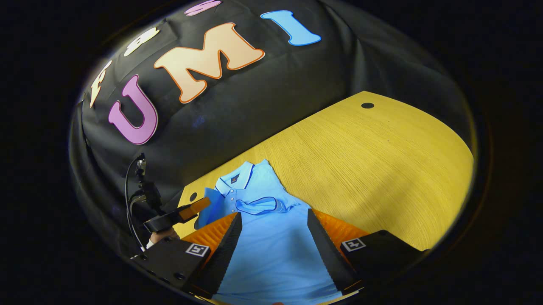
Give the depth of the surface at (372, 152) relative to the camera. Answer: 10.3 inches
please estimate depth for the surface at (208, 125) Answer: 17.7 inches
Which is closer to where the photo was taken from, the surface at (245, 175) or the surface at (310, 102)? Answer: the surface at (245, 175)
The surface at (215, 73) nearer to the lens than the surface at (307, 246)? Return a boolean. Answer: false
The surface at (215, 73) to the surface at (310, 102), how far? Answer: 15.2 inches
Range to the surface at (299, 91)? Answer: 18.3 inches
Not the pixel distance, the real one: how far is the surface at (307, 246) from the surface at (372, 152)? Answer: 10.6 inches
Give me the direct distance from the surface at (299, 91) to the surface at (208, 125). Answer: 14.7 inches
